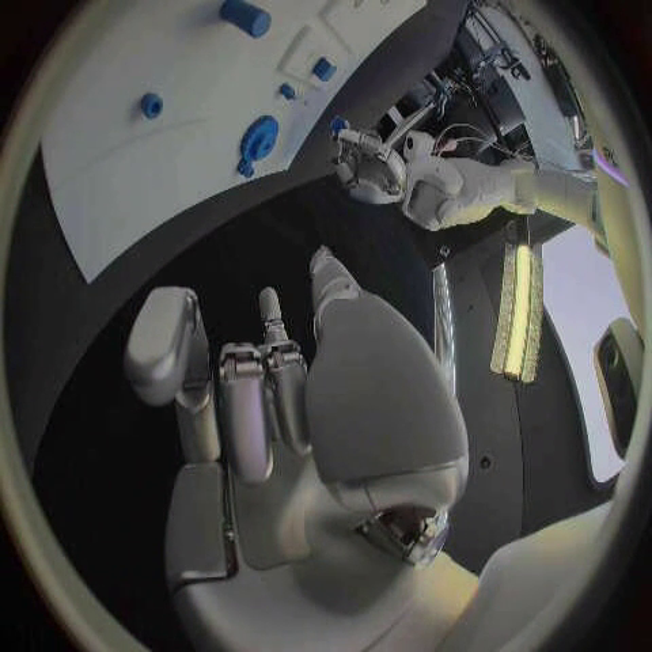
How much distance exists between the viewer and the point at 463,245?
2090mm

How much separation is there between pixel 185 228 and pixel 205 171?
0.104 metres

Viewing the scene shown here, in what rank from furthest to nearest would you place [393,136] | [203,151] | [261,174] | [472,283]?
[472,283] → [393,136] → [261,174] → [203,151]

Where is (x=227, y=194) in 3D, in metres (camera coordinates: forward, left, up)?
(0.278, 0.170, 0.191)

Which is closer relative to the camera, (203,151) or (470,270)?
(203,151)

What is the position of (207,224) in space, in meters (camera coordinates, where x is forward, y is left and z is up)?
(0.285, 0.212, 0.151)

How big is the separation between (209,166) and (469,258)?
117.22 inches

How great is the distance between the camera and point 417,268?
79.51 inches

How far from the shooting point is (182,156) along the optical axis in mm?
124

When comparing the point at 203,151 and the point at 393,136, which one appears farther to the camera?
the point at 393,136

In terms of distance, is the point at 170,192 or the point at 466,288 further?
the point at 466,288

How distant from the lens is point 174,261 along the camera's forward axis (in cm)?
25.9

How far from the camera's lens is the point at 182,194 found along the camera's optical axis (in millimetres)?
166

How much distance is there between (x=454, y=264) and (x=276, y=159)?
2814 mm

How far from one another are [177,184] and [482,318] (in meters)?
2.429

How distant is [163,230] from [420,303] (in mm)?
2118

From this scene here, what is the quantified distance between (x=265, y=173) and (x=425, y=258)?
260.4cm

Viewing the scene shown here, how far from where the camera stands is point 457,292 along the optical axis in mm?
1994

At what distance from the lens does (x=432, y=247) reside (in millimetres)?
2218

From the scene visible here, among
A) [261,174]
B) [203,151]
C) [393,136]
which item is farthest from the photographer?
[393,136]

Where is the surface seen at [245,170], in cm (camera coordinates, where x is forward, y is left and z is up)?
(21.9, 11.0, 18.2)

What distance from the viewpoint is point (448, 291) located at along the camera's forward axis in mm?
2104

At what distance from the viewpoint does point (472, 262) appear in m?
1.974
